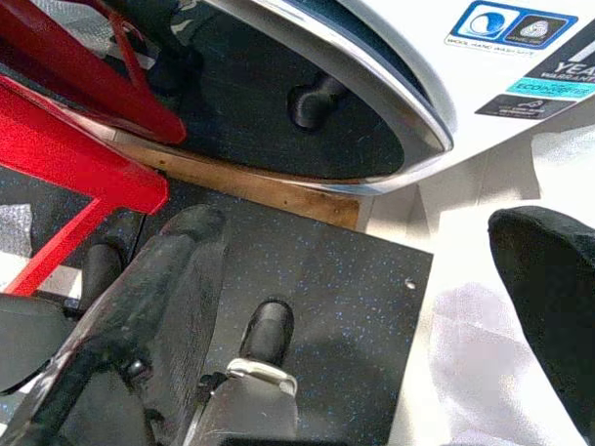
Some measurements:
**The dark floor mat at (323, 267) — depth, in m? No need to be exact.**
0.65 meters

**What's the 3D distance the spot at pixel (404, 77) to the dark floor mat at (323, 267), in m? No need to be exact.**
0.47 meters

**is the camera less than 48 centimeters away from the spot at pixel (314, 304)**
no

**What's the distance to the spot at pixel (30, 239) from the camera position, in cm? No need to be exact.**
63 centimeters

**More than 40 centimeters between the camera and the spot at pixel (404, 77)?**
no

